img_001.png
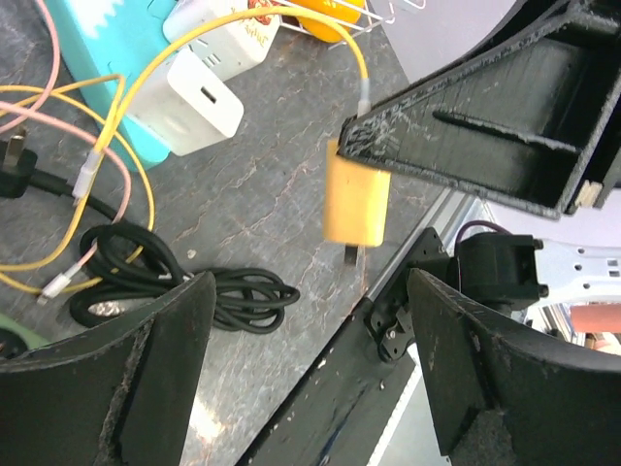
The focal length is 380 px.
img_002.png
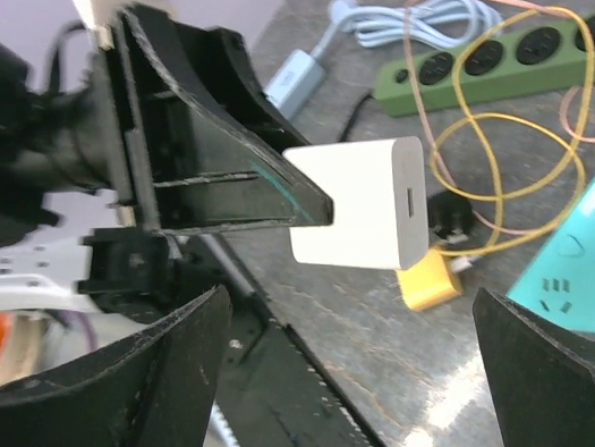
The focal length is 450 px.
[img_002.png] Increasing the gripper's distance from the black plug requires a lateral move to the left.
